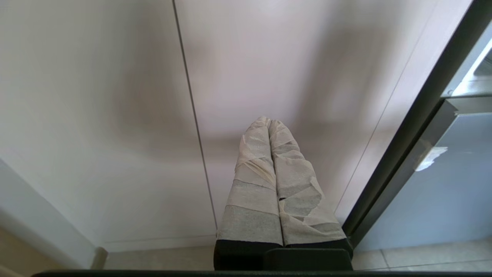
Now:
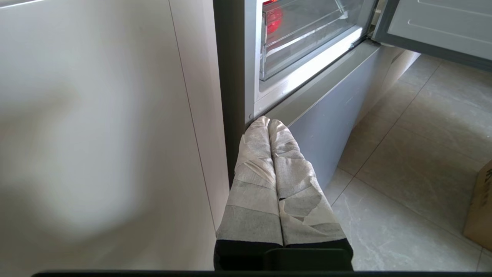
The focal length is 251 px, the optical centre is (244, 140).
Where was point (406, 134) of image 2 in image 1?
out of view
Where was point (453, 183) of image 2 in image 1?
out of view
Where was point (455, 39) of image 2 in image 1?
out of view
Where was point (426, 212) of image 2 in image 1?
out of view
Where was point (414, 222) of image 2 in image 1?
[488, 243]
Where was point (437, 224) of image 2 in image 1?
out of view
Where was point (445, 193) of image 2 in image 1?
out of view
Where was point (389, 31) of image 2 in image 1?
out of view
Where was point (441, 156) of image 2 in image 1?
out of view
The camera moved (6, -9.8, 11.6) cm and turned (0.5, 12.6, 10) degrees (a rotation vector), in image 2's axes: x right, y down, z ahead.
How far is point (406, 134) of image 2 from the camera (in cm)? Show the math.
Same point in image 1: out of view, so can't triangulate
Depth by eye ≈ 157.2 cm
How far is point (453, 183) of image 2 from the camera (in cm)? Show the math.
Same point in image 1: out of view, so can't triangulate
Depth by eye ≈ 131.1 cm
